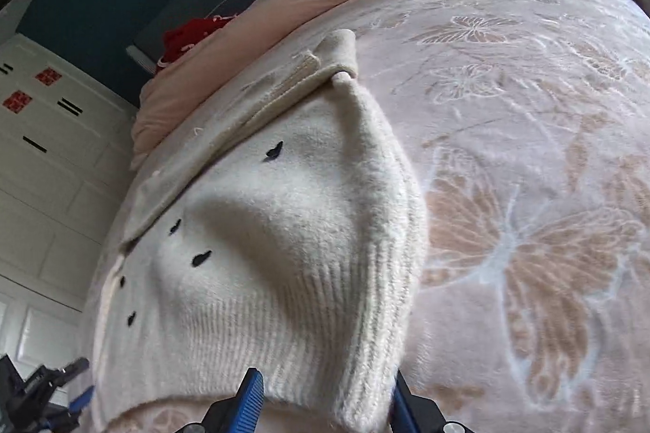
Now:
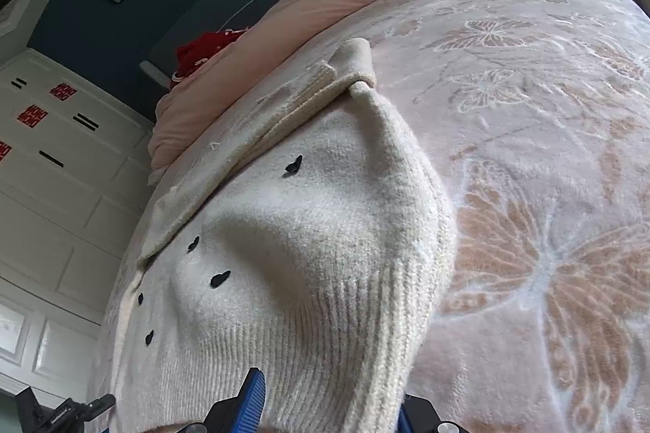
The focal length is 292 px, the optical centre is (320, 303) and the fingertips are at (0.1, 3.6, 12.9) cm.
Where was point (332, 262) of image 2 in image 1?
[316, 247]
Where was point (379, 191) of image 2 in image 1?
[353, 176]
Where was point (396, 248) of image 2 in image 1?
[370, 232]
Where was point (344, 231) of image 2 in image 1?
[324, 217]
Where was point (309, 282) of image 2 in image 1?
[292, 264]
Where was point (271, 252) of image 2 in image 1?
[251, 233]
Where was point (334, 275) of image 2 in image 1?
[318, 259]
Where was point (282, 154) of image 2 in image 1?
[263, 140]
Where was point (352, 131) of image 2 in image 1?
[331, 119]
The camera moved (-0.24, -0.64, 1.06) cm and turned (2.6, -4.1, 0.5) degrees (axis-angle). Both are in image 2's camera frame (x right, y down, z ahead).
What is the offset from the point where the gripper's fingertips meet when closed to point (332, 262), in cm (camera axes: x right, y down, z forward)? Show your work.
Match in image 1: (316, 247)
Lens distortion: small
Without the rotation = (316, 247) rotated by (-2.6, 4.1, -0.5) degrees = (336, 261)
Disparity in x = 336 - 332 = 4 px, too small to triangulate
Depth by eye ≈ 13.4 cm
Right of the camera = (x - centre x) * depth / focal length = (332 - 320) * 13.4 / 292 = 0.6 cm
Down from the camera = (y - centre y) * depth / focal length = (262 - 303) * 13.4 / 292 = -1.9 cm
Offset = (right, down, depth) - fingertips = (0.6, -1.9, 13.4) - (0.1, 3.6, 12.9) = (0.5, -5.5, 0.5) cm
Between the fingers? no
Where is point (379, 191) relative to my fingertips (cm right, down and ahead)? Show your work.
Match in image 1: (353, 176)
Lens distortion: small
Without the rotation = (353, 176) rotated by (-2.6, 4.1, -0.5) degrees = (373, 190)
Disparity in x = 373 - 379 = -6 px, too small to triangulate
Depth by eye ≈ 14.0 cm
Right of the camera ≈ 3.0 cm
Down from the camera ≈ -5.8 cm
Offset = (right, down, depth) - fingertips = (3.0, -5.8, 14.0) - (0.1, 3.6, 12.9) = (2.9, -9.4, 1.1) cm
Between the fingers? no
